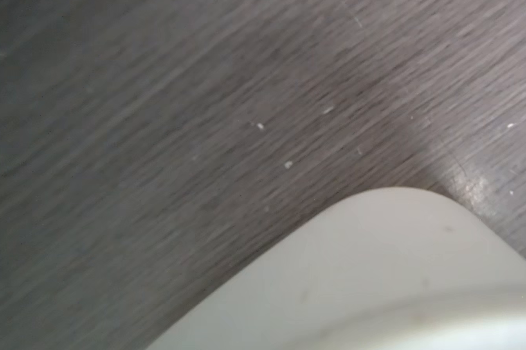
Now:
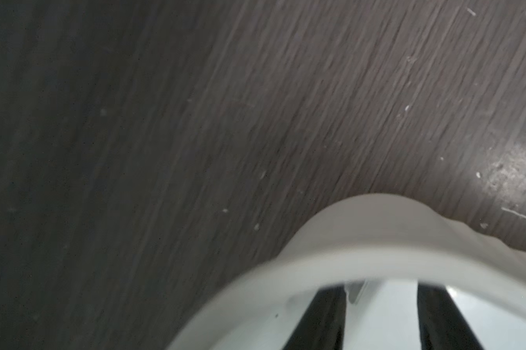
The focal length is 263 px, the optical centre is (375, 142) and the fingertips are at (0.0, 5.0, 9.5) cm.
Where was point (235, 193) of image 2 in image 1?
[284, 112]
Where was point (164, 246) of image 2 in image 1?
[155, 128]
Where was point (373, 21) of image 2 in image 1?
out of view
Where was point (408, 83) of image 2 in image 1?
[525, 101]
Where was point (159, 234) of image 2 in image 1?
[157, 110]
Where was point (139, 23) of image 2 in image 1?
out of view
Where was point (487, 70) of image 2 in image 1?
out of view
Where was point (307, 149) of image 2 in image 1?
[392, 109]
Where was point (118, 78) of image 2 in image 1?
out of view
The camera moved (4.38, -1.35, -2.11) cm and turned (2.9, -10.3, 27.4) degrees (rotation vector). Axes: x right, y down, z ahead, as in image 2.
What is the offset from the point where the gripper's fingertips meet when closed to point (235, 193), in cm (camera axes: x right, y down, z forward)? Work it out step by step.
In image 1: (284, 112)
Lens distortion: small
Corrected for the turn = (284, 112) rotated by (-2.9, 10.3, -27.4) degrees = (332, 158)
Shift in x = 332 − 235 = 97 px
Pixels from centre = 332 − 375 = -43 px
Depth = (focal length × move right − pixels from centre × move ahead) ÷ shift = (263 × 4.38 − (-43) × (-2.11)) ÷ 97 = (1151.94 − 90.73) ÷ 97 = 1061.21 ÷ 97 = 10.9 cm
Right of the camera = (x − centre x) × depth ÷ focal length = (235 − 375) × 10.9 ÷ 263 = -5.8 cm
Down from the camera = (y − centre y) × depth ÷ focal length = (193 − 142) × 10.9 ÷ 263 = 2.1 cm
Offset = (right, down, depth) − fingertips = (-5.8, 2.1, 10.9) − (0.0, 5.0, 9.5) = (-5.8, -2.9, 1.4) cm
Would the fingertips close on that exact spot? no
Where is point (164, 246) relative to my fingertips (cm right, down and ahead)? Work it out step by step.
In image 1: (155, 128)
Lens distortion: small
Corrected for the turn = (155, 128) rotated by (-2.9, 10.3, -27.4) degrees = (241, 223)
Shift in x = 241 − 164 = 77 px
Pixels from centre = 241 − 375 = -134 px
Depth = (focal length × move right − pixels from centre × move ahead) ÷ shift = (263 × 4.38 − (-134) × (-2.11)) ÷ 77 = (1151.94 − 282.74) ÷ 77 = 869.2 ÷ 77 = 11.3 cm
Right of the camera ≈ -9.1 cm
Down from the camera ≈ 4.2 cm
Offset = (right, down, depth) − fingertips = (-9.1, 4.2, 11.3) − (0.0, 5.0, 9.5) = (-9.1, -0.8, 1.8) cm
Would the fingertips close on that exact spot? no
